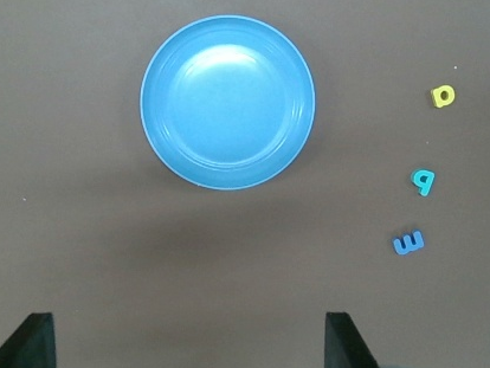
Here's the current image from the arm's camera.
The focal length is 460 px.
Q1. The blue plate located at (229,85): how wide?
A1. Approx. 7.8 in

